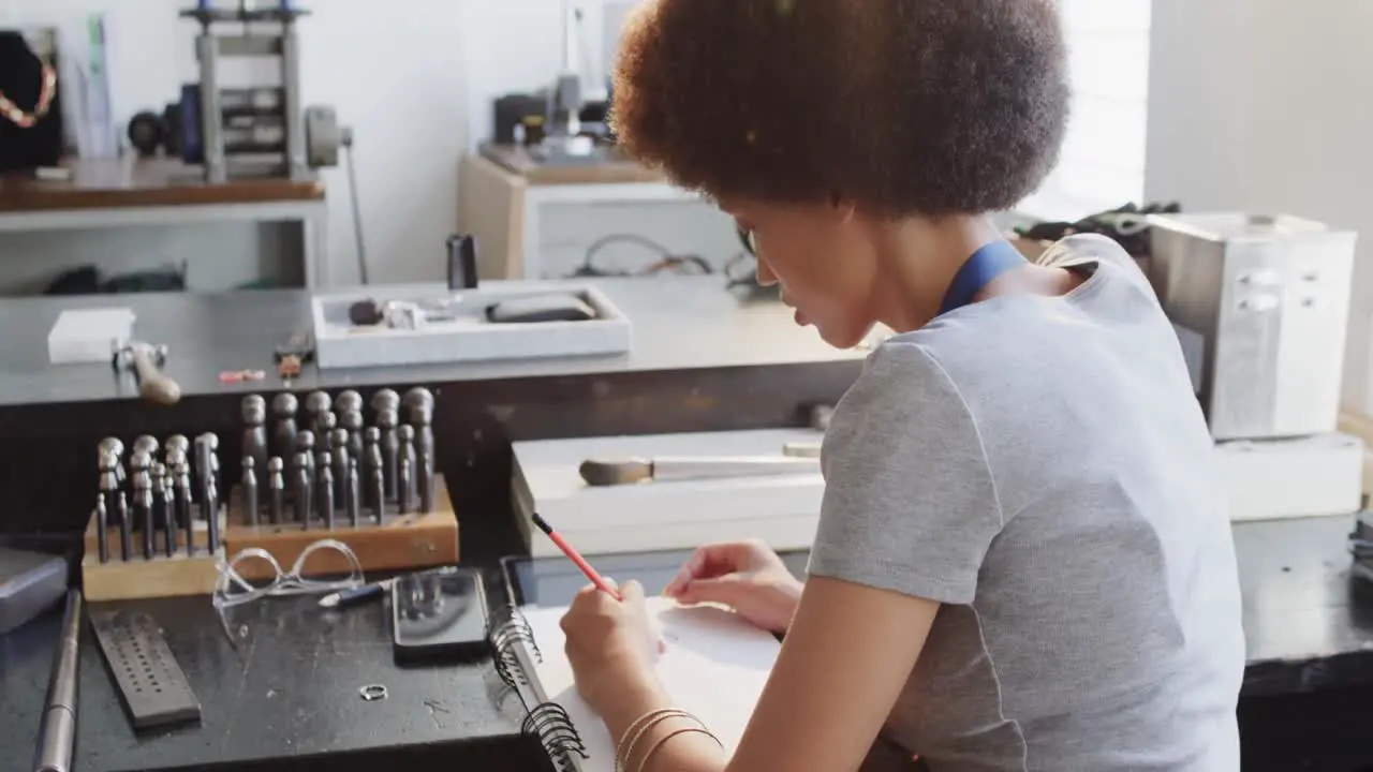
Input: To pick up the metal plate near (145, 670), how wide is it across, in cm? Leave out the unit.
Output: 5.0
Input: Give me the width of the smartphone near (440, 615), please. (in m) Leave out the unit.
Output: 0.082
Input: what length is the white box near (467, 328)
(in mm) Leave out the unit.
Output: 318
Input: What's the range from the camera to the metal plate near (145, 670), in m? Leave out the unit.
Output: 1.832
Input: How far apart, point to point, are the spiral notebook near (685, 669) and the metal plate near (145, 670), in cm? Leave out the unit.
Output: 45.0
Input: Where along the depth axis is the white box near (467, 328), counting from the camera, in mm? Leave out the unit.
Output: 2240
